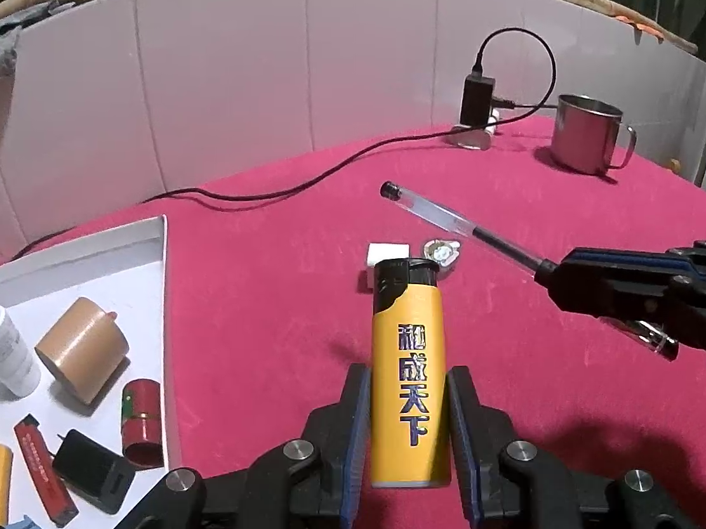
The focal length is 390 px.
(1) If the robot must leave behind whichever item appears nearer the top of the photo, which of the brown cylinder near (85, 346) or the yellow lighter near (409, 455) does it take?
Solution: The yellow lighter.
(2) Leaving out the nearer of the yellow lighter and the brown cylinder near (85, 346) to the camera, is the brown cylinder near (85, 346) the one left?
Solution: Yes.
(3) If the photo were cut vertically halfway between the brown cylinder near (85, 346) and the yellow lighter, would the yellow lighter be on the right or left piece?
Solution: Right.
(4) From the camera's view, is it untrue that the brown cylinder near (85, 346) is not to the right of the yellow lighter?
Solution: No.
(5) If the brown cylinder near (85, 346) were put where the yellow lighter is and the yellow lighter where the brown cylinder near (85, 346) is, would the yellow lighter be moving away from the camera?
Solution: Yes.
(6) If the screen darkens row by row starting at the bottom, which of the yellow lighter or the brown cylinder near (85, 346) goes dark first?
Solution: The yellow lighter.
